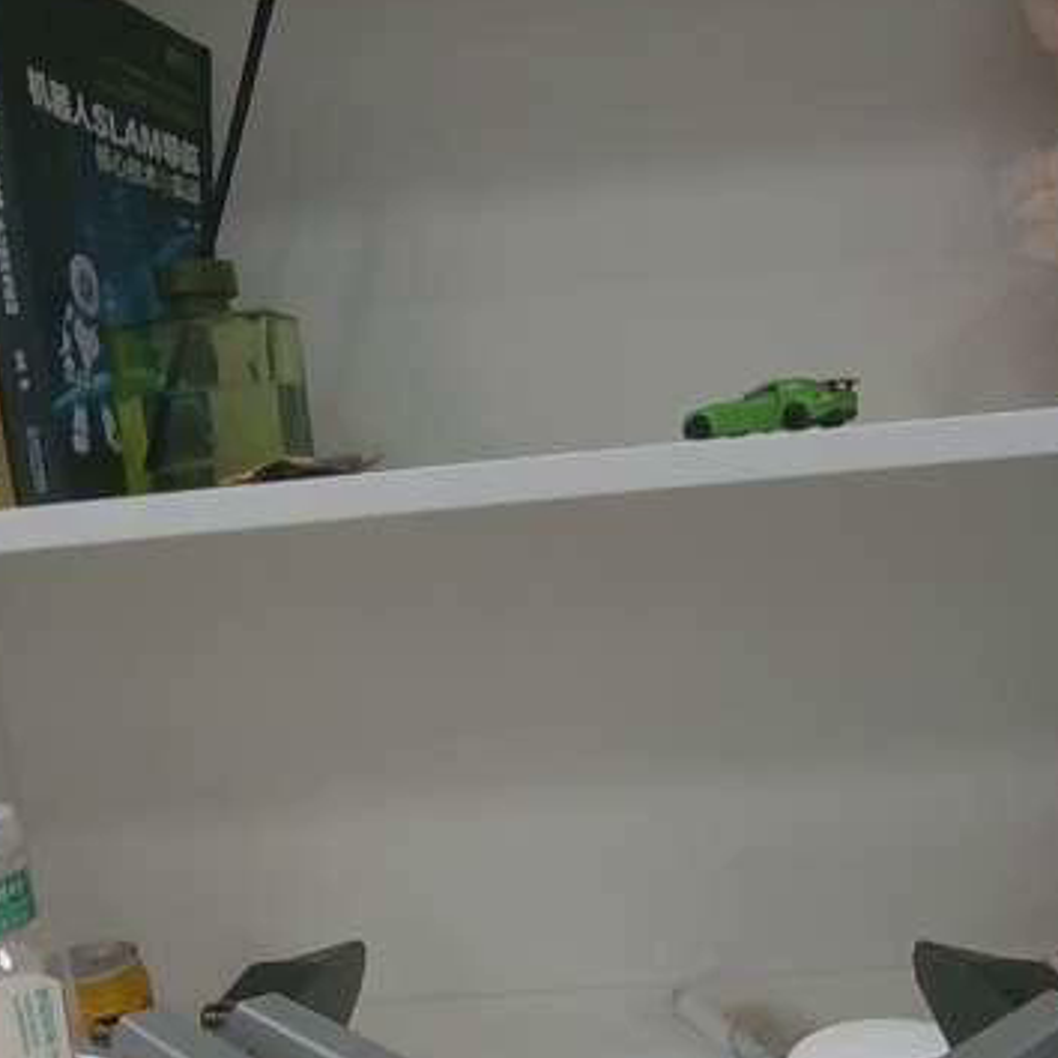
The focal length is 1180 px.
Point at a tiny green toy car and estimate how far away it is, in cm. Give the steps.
Location: (787, 401)
Opposite edges: (689, 415), (856, 398)
Apparent size = √((856 - 689)² + (415 - 398)²) = 168 px
Actual size ≈ 7.6 cm
Distance = focal length × actual size / apparent size = 1180 × 7.6 / 168 = 53.4 cm
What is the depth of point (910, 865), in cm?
76.2
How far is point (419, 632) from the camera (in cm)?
74.9
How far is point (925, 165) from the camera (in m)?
0.68
